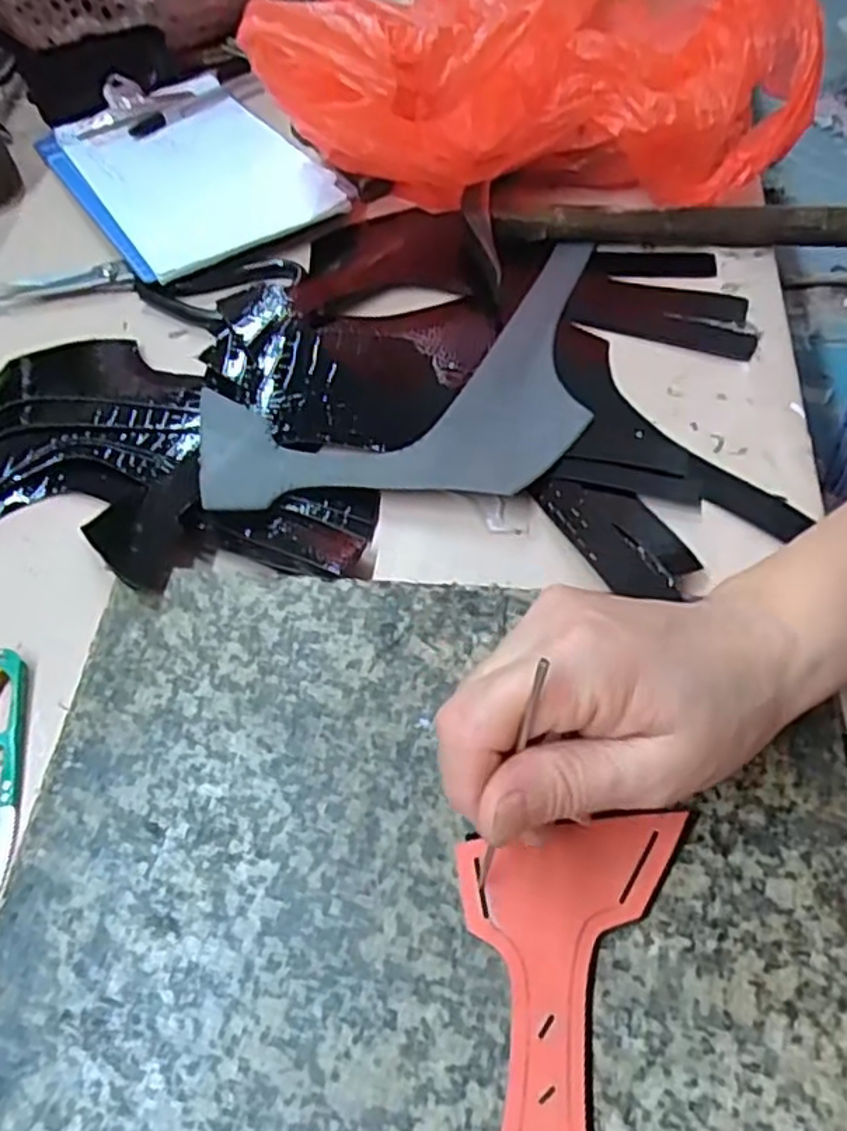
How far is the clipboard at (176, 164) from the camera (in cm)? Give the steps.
Endpoints: (108, 82), (246, 251)
Physical size ≈ 14.9 cm
Size in pixels = sqrt((246 - 108)^2 + (251 - 82)^2) = 218 px
Focal length ≈ 800 px
Distance = focal length * physical size / size in pixels = 800 * 14.9 / 218 = 54.7 cm
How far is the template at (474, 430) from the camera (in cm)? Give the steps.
Endpoints: (203, 507), (590, 248)
Physical size ≈ 24.4 cm
Size in pixels = sqrt((590 - 203)^2 + (507 - 248)^2) = 466 px
Distance = focal length * physical size / size in pixels = 800 * 24.4 / 466 = 41.9 cm
